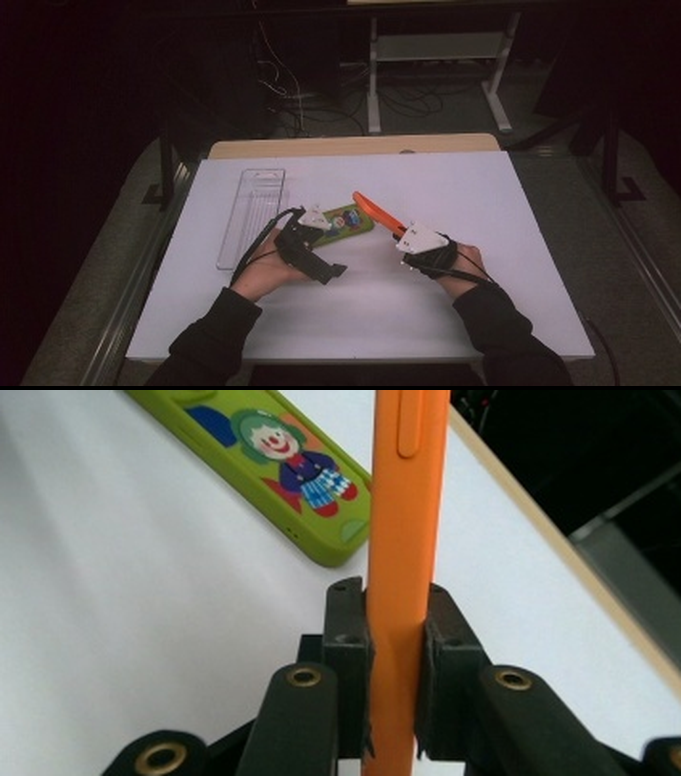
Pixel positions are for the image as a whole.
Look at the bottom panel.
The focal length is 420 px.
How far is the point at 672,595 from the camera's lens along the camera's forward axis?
1356mm

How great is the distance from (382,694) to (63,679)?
10.3 cm

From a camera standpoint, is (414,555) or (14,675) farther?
(14,675)

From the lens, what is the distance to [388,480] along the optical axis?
0.243ft

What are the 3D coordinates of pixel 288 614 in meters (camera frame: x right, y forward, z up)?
(-0.022, 0.181, -0.014)

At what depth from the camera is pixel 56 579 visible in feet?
0.465

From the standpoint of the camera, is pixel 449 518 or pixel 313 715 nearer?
pixel 313 715

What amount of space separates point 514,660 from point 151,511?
0.208m

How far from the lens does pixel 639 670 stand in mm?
311

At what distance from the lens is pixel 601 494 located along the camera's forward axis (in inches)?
55.55

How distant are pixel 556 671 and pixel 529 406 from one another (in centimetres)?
151.6

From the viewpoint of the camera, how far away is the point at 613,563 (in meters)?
1.452

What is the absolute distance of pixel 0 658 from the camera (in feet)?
0.402

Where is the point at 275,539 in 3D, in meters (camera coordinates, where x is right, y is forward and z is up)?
(-0.031, 0.201, 0.021)

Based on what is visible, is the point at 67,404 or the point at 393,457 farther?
the point at 67,404

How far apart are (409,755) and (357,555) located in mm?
146

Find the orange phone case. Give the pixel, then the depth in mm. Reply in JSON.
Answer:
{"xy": [403, 544], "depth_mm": 77}

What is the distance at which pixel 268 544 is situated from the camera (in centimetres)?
19.7
